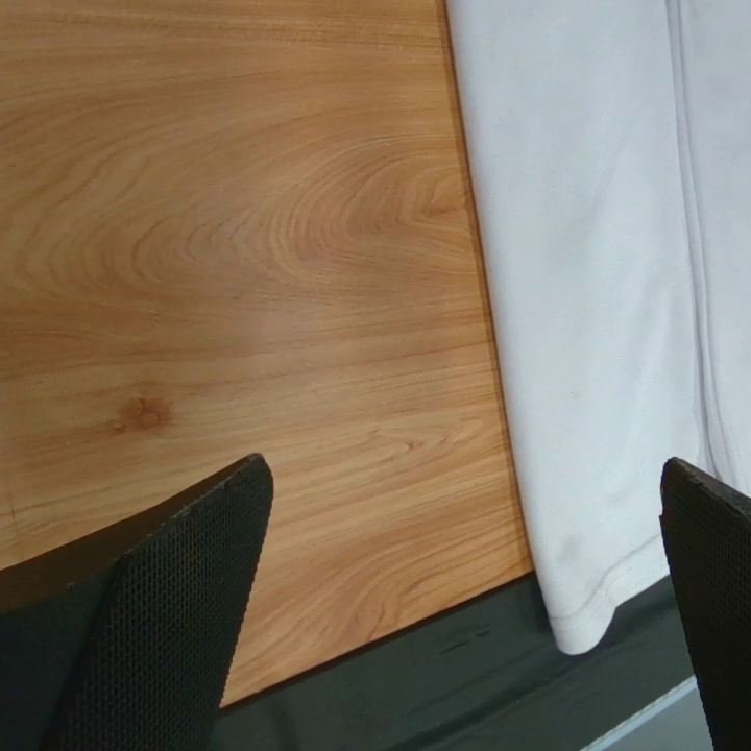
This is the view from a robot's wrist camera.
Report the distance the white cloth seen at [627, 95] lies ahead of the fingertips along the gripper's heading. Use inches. Around 8.4 inches.
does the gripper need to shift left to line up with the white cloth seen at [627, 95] No.
